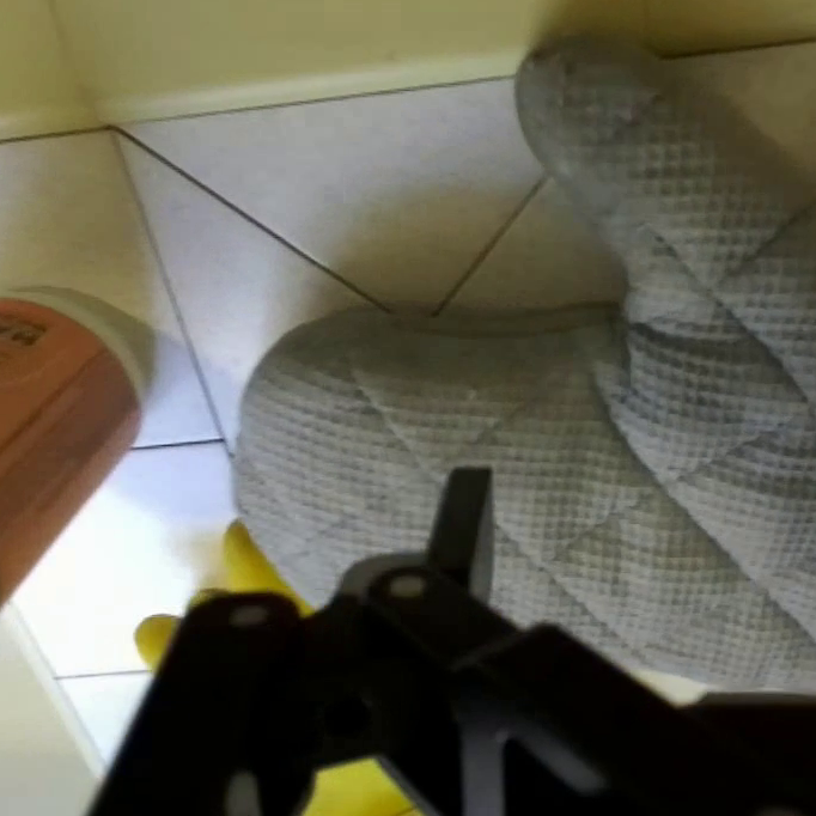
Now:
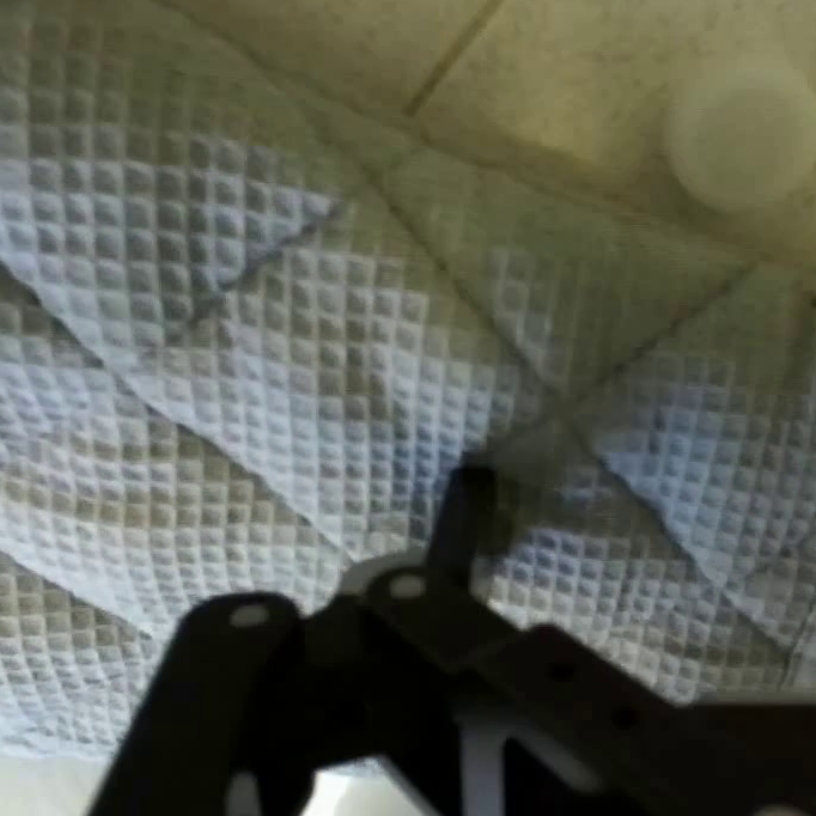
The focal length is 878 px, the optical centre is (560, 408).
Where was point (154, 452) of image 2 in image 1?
[814, 453]
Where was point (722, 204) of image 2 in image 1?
out of view
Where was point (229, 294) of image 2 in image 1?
out of view
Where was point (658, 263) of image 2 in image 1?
out of view
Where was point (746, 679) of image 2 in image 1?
out of view
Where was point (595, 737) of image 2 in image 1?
on the gripper
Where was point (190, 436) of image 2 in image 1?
out of view
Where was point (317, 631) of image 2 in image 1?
on the gripper
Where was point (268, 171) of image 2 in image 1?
out of view
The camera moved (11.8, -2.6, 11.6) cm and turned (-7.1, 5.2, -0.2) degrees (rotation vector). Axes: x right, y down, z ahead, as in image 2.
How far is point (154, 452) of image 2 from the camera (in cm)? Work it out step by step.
Match in image 1: (814, 453)
Lens distortion: small
Corrected for the turn = (814, 453) rotated by (7.1, -5.2, 0.2) degrees = (730, 345)
Shift in x = 730 - 154 = 576 px
Pixels from centre = 730 - 560 = 170 px
Depth = (focal length * move right - pixels from centre * move ahead) / shift = (878 * 11.8 - 170 * 11.6) / 576 = (10360.4 - 1972) / 576 = 8388.4 / 576 = 14.6 cm
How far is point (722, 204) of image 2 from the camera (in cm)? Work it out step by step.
Match in image 1: out of view, so can't triangulate
Depth: about 17.2 cm
